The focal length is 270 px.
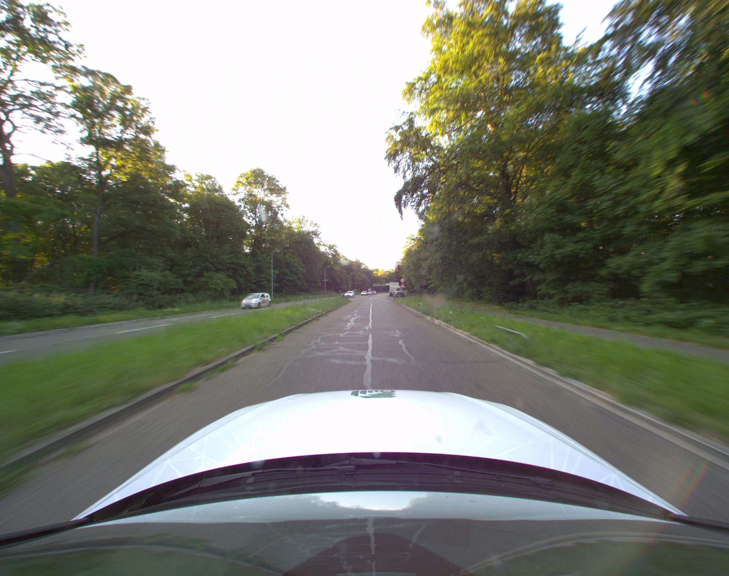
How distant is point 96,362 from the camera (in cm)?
413

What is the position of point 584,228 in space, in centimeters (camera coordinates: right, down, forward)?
(1118, -295, 1418)

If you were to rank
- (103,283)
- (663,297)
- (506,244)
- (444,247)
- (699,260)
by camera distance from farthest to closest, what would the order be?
(103,283) → (444,247) → (506,244) → (663,297) → (699,260)

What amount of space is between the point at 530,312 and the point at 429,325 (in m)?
6.61

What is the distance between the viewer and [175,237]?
29615 millimetres

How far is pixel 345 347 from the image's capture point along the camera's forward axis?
7376 mm

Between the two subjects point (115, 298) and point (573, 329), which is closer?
point (573, 329)

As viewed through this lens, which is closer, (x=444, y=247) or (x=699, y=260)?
(x=699, y=260)

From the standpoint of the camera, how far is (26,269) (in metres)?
22.6

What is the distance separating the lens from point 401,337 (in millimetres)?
8975

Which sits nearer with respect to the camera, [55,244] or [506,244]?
[506,244]

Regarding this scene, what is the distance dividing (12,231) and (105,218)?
9.04m

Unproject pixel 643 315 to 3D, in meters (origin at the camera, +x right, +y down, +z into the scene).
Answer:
(9.44, 1.00, 9.41)

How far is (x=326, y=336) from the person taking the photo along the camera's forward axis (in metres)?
9.44

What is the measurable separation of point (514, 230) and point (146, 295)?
2842cm

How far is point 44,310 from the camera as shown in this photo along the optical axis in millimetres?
16420

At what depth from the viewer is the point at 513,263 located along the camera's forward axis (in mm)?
16129

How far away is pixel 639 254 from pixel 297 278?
53243mm

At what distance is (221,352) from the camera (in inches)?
239

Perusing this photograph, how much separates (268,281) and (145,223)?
76.5 ft

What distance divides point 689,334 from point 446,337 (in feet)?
20.4

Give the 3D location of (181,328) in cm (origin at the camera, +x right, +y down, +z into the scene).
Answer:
(-476, 105, 690)

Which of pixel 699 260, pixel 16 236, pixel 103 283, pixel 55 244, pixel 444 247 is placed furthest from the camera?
pixel 55 244
